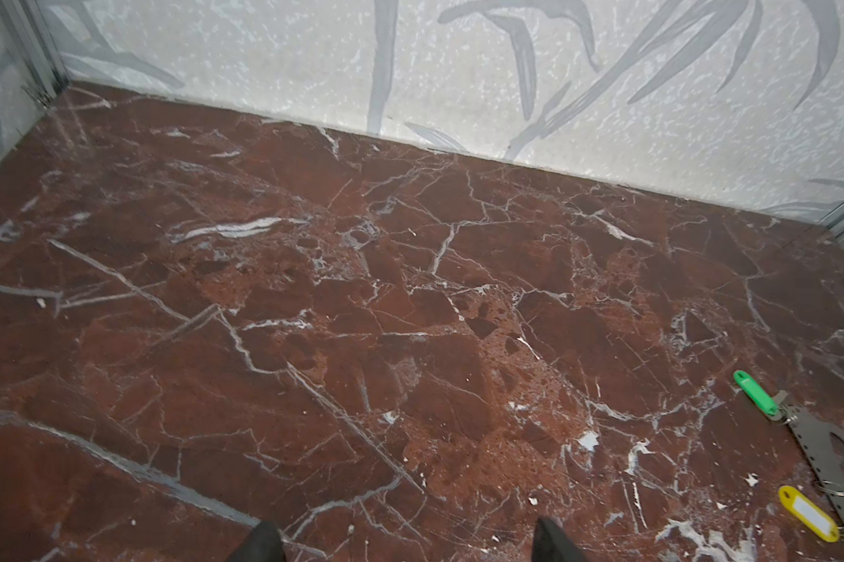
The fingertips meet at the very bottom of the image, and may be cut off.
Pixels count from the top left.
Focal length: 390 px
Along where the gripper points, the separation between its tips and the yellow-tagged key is 6.6 inches.
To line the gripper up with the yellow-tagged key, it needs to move 13.7 inches right.
